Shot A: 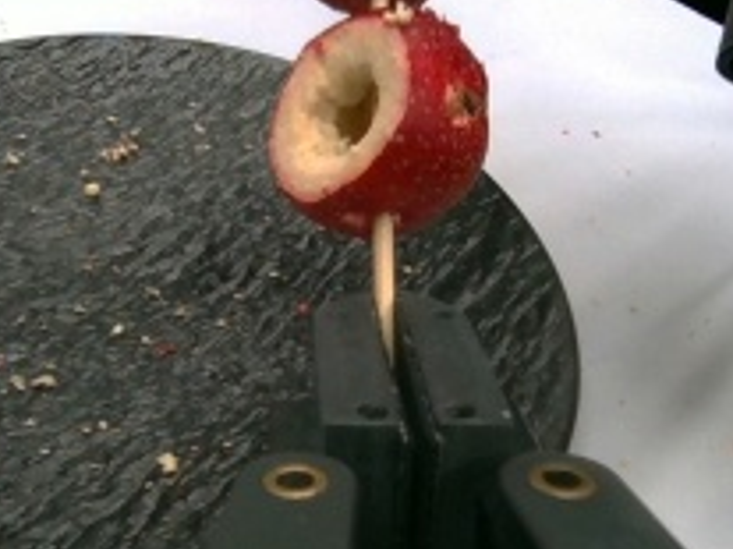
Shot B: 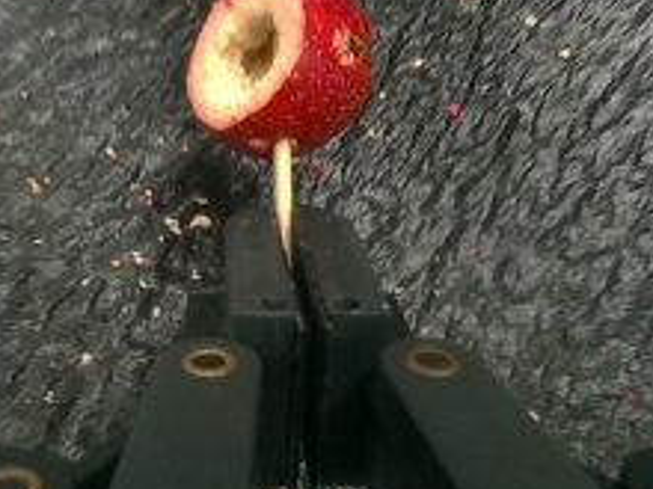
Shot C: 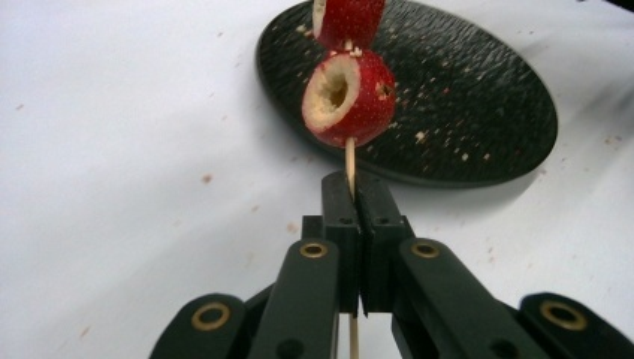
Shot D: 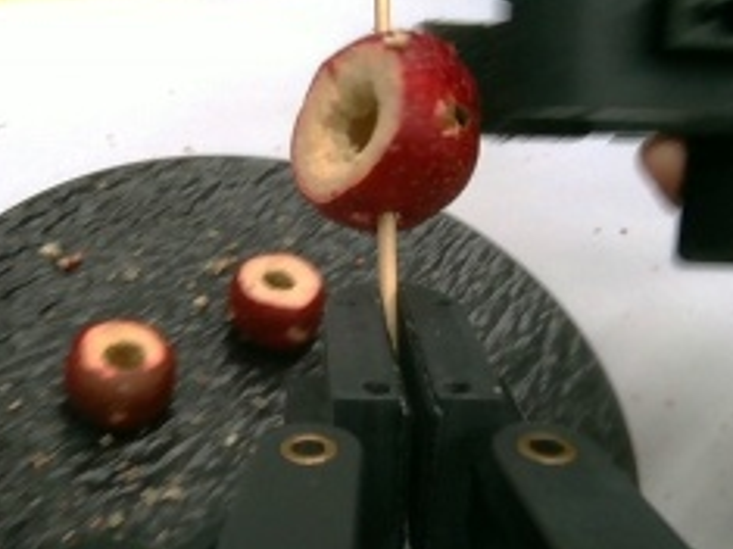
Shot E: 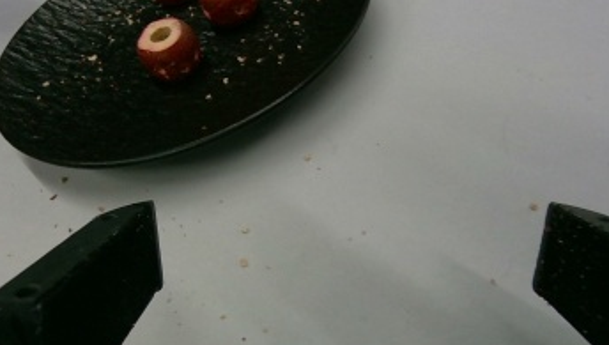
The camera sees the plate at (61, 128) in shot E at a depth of 17.9 cm.
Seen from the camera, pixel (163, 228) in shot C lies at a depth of 15.5 cm.
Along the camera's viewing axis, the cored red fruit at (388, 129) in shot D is 8.6 cm out.
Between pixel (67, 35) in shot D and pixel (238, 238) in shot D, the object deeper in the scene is pixel (67, 35) in shot D.
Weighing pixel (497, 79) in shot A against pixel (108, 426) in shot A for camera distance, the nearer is pixel (108, 426) in shot A.
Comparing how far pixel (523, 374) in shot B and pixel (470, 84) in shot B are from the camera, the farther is pixel (470, 84) in shot B.
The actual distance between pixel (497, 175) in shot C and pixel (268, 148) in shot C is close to 12.9 cm.
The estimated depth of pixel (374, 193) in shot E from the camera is 14.4 cm.
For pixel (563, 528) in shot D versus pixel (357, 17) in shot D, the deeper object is pixel (357, 17) in shot D.
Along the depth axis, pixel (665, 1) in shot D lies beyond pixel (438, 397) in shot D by 2.7 cm.
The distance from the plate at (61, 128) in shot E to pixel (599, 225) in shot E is 20.3 cm.
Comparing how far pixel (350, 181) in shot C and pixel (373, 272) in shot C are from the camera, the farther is pixel (350, 181) in shot C.
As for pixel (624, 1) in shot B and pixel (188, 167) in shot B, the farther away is pixel (624, 1) in shot B.
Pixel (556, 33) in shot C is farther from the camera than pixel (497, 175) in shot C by 16.9 cm.
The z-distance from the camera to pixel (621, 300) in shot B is 14.8 cm.
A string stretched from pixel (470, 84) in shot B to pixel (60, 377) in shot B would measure 11.7 cm.
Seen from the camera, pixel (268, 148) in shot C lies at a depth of 19.3 cm.
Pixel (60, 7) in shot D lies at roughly 37.5 cm from the camera.
